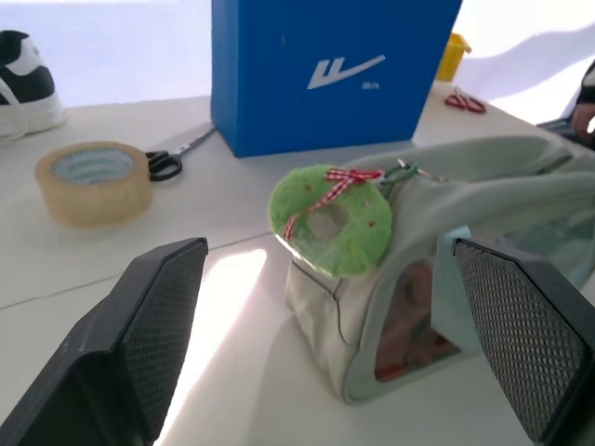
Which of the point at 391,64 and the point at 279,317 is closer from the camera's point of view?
the point at 279,317

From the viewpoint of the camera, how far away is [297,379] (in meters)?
0.270

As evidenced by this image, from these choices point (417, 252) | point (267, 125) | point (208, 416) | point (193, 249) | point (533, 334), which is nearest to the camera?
point (533, 334)

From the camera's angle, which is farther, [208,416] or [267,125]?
[267,125]

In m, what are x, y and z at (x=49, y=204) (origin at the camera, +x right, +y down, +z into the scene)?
(-0.249, -0.018, 0.365)

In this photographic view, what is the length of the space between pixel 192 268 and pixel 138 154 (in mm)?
365

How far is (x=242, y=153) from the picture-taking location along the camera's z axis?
507mm

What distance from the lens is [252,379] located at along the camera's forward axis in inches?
10.42

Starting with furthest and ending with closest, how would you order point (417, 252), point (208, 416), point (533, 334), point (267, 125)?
point (267, 125) > point (208, 416) > point (417, 252) > point (533, 334)

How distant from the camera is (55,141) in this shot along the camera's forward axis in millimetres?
489

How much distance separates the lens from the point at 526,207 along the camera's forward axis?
0.712 ft

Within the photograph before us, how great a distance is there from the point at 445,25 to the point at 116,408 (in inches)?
23.35

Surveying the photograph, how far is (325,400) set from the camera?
259mm

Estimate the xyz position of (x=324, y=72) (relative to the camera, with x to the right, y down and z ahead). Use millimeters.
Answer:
(35, -198, 479)

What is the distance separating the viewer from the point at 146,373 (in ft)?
0.213

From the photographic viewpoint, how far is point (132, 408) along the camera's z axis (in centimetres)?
6.4

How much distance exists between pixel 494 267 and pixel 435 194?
0.133 meters

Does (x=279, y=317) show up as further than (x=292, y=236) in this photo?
Yes

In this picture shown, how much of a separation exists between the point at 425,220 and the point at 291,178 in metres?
0.080

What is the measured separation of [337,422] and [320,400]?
0.72 inches

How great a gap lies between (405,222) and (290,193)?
67 mm

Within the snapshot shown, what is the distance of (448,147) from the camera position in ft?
0.916

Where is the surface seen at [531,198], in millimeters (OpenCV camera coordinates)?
(138, -15, 215)
